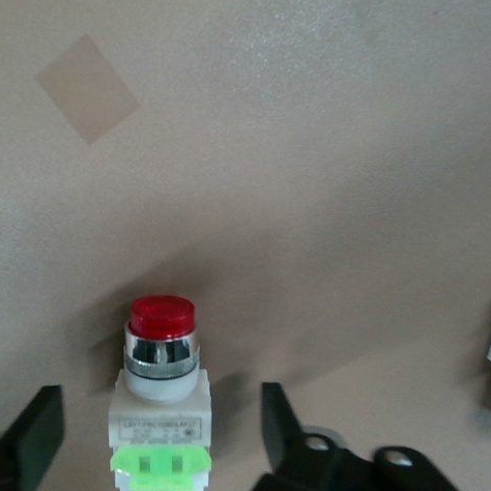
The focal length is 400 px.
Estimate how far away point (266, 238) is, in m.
0.154
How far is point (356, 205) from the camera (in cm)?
15.2
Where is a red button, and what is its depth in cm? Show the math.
Pixel: (159, 317)
Edge pixels: (131, 318), (194, 318)
Size in the image = 194 - 131 = 63 px
Physical size ≈ 2.2 cm
Distance = focal length × physical size / size in the image = 400 × 2.2 / 63 = 14.0 cm
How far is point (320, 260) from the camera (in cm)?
15.7
